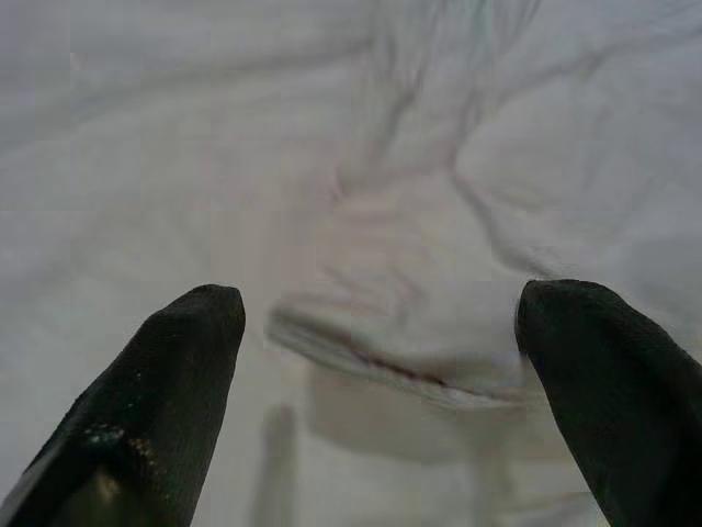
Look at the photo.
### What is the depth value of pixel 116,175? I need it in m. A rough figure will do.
About 0.21 meters from the camera.

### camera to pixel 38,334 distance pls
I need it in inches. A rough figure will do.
About 7 inches from the camera.

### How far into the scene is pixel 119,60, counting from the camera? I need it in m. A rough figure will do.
The depth is 0.23 meters.

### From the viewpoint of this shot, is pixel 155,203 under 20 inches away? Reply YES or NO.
YES

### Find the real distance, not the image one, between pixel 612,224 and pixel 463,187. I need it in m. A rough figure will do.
About 0.05 meters, straight-line.

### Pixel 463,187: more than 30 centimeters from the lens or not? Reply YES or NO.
NO

